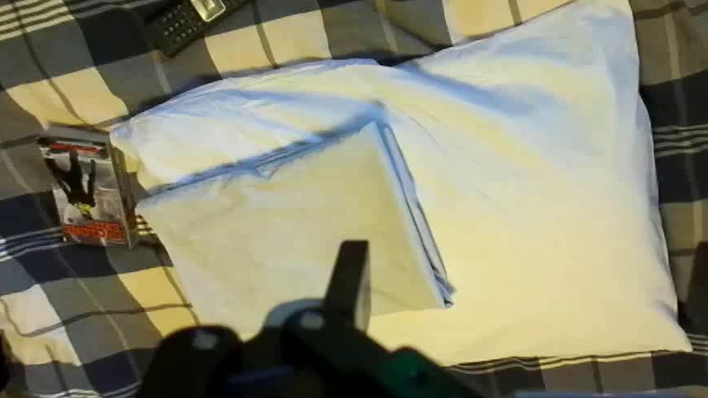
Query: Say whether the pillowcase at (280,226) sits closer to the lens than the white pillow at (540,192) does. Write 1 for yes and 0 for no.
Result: 0
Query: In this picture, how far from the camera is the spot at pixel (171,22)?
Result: The spot at pixel (171,22) sits about 0.75m away.
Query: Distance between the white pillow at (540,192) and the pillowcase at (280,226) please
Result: 0.32m
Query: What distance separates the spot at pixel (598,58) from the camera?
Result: Roughly 0.60m.
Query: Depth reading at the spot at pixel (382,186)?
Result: About 0.67m from the camera.
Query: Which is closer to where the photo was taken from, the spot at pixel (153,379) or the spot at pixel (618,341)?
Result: That would be the spot at pixel (153,379).
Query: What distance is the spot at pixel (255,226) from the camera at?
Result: Depth: 0.76m.
